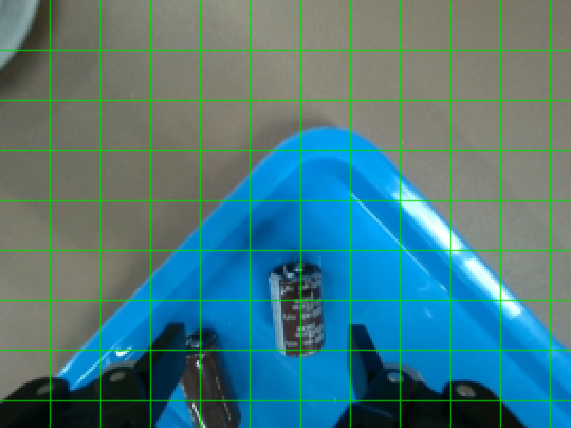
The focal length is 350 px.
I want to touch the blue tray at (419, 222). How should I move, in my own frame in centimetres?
It needs 7.4 centimetres right, 5.9 centimetres up and 1.1 centimetres forward.

